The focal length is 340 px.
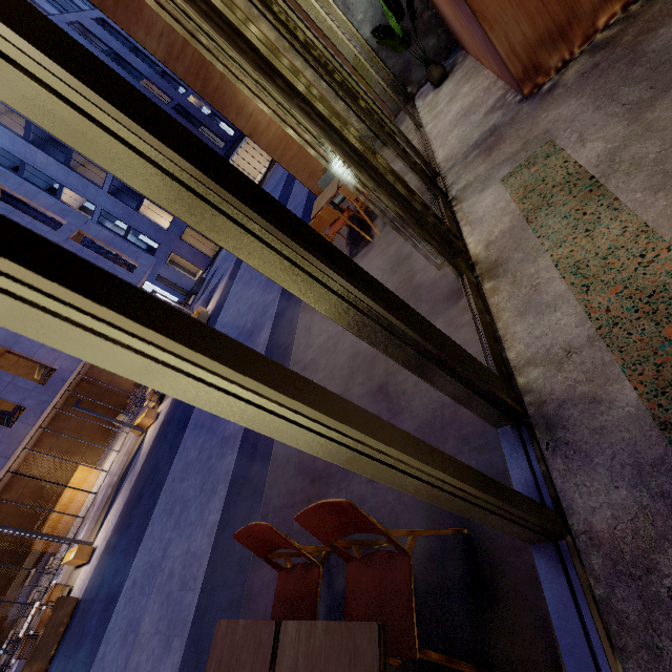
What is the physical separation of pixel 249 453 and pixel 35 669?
9062 millimetres

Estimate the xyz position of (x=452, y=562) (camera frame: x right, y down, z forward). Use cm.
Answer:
(66, 128, 190)

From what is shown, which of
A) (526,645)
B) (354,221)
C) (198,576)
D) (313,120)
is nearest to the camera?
(526,645)

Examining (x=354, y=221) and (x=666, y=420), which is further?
(x=354, y=221)

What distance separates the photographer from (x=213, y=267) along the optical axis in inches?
1226

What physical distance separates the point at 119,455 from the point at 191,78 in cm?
1626

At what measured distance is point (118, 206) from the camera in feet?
103

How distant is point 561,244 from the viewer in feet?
7.84

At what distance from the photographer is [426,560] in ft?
6.62

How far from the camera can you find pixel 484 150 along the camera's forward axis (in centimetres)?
380

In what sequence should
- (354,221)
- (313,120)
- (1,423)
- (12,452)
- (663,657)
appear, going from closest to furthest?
1. (663,657)
2. (313,120)
3. (354,221)
4. (12,452)
5. (1,423)

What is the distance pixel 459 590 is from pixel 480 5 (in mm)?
4710

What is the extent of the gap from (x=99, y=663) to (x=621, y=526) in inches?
350

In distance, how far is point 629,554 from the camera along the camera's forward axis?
4.54 ft

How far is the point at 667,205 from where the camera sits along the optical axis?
6.42 ft

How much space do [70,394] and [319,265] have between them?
84.8 feet

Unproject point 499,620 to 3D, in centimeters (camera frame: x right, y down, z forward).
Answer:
(78, 136, 161)

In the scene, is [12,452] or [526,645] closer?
[526,645]

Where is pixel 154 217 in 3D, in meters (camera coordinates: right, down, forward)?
(-18.36, -11.98, 34.06)

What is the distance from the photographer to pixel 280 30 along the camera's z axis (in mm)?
2793

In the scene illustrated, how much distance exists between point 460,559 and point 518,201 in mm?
2815

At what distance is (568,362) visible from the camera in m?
1.95

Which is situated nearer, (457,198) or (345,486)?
(345,486)
